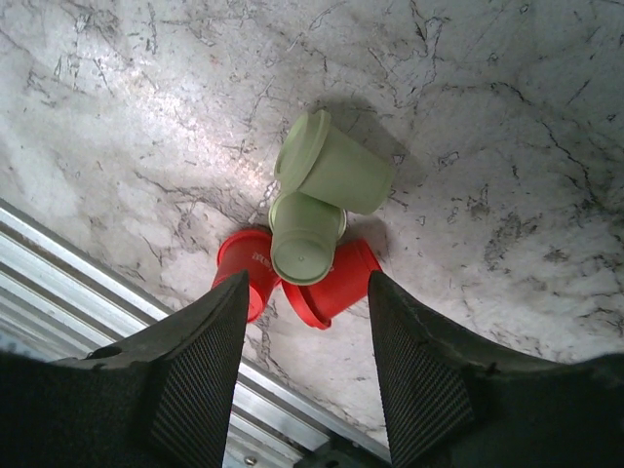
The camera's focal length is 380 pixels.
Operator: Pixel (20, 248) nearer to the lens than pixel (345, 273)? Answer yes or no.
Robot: no
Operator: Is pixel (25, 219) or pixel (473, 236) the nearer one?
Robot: pixel (473, 236)
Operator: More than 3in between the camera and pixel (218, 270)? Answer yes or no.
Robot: yes
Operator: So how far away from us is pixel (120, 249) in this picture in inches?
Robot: 8.4in
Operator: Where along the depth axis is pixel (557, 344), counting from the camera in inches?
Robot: 8.3in
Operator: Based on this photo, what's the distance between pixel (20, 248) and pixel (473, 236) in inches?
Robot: 9.9in
